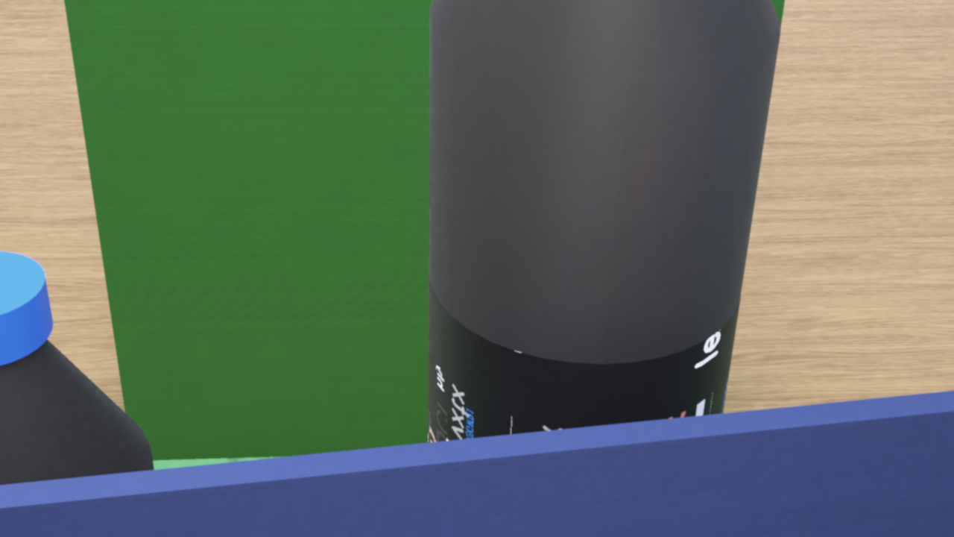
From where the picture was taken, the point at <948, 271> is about 2.2 metres away.
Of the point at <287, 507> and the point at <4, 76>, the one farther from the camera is the point at <4, 76>.
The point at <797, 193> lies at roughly 2.4 metres from the camera.
